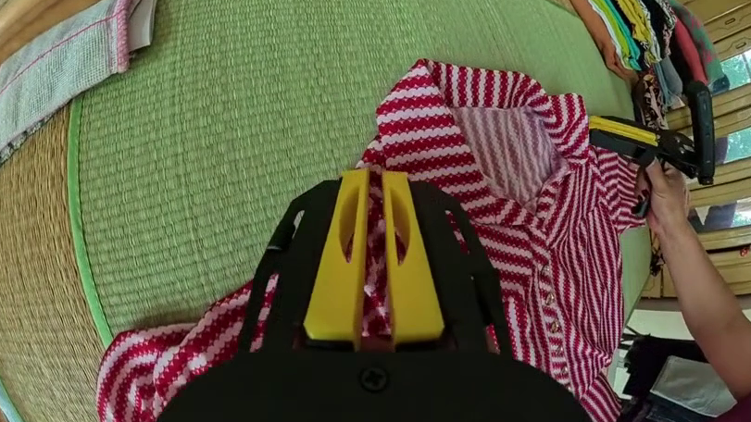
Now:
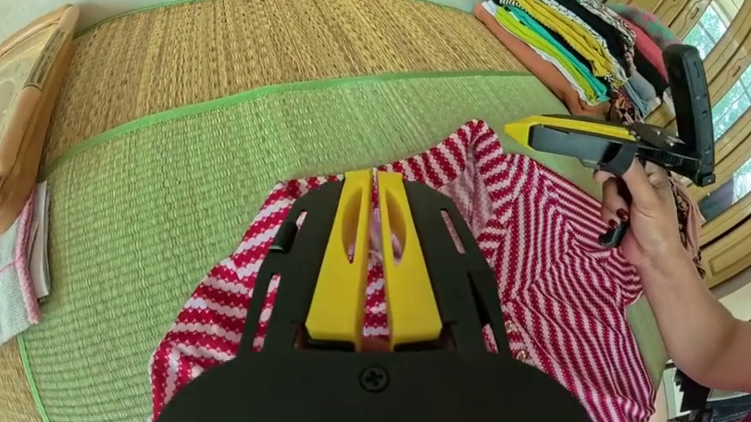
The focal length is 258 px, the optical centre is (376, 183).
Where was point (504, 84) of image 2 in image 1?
[558, 16]
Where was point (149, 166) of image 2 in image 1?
out of view
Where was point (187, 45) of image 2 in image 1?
out of view
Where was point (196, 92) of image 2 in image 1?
out of view
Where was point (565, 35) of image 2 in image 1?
out of view
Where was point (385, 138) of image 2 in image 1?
[470, 5]
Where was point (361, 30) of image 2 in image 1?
out of view
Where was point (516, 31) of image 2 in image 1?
out of view
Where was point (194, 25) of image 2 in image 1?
out of view
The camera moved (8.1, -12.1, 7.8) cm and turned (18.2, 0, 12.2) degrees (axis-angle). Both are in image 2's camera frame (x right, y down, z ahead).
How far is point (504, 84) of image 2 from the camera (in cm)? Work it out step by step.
Match in image 1: (558, 16)
Lens distortion: too large to triangulate
Depth by eye ~ 50.0 cm
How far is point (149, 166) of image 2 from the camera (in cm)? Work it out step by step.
Match in image 1: out of view, so can't triangulate
Depth by eye ~ 19.7 cm
